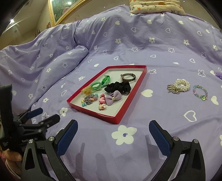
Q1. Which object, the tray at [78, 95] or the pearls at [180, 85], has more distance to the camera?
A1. The tray is further.

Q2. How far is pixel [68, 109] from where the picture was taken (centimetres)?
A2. Roughly 27.6 cm.

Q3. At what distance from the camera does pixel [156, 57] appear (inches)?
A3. 15.3 in.

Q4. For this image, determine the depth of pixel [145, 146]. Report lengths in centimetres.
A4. Approximately 11.1 cm.

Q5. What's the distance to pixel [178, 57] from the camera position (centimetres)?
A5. It's 33.3 cm away.

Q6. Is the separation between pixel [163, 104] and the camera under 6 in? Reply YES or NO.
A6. NO

